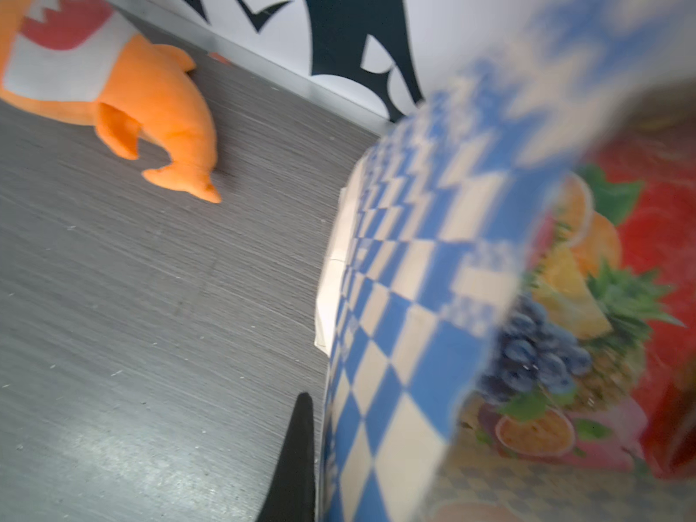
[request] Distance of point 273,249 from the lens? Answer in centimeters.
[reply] It's 29.5 centimeters away.
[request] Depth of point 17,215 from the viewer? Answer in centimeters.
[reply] The camera is 27.5 centimeters from point 17,215.
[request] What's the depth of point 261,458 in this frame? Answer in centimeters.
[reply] It's roughly 27.1 centimeters from the lens.
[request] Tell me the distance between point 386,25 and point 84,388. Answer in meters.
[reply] It's about 0.406 meters.
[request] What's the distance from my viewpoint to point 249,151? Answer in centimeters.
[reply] 30.6 centimeters, roughly.
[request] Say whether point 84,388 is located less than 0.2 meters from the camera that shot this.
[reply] No.
